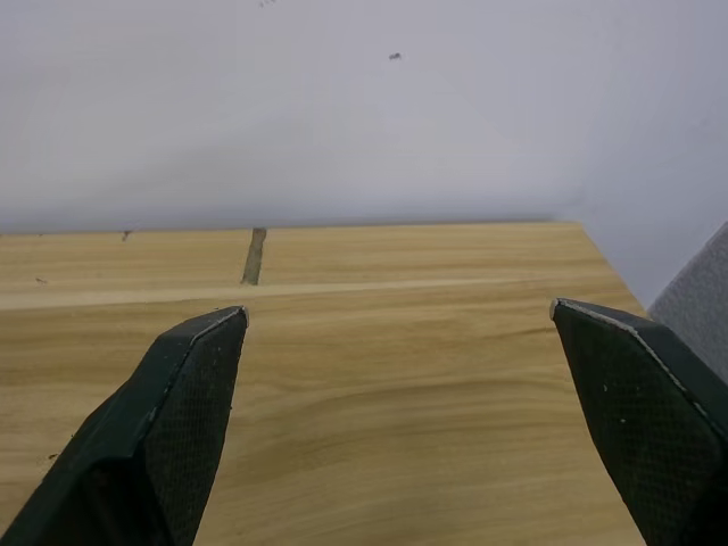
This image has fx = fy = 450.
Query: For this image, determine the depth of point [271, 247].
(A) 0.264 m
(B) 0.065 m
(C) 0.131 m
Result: A
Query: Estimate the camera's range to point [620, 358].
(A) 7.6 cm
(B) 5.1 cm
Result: A
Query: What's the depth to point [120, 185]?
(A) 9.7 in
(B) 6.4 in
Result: A
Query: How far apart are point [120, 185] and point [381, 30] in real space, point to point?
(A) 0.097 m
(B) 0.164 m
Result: B
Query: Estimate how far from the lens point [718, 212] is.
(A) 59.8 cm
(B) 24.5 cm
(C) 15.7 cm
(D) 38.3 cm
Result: D
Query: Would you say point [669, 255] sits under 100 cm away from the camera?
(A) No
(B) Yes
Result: B
